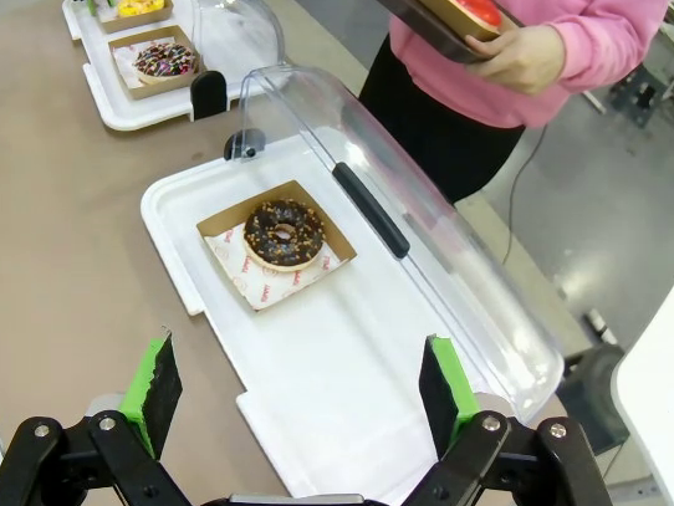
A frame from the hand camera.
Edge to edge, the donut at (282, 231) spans 9.0 centimeters.
